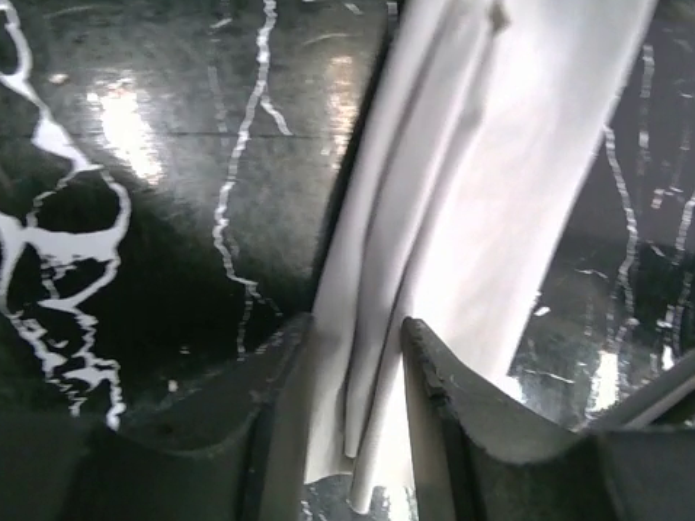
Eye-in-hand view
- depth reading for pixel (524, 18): 6.2 inches
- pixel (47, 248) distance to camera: 4.6 inches
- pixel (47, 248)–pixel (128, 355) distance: 1.2 inches
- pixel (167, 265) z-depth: 5.1 inches
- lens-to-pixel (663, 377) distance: 11.5 inches
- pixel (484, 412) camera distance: 3.3 inches
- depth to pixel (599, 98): 7.2 inches
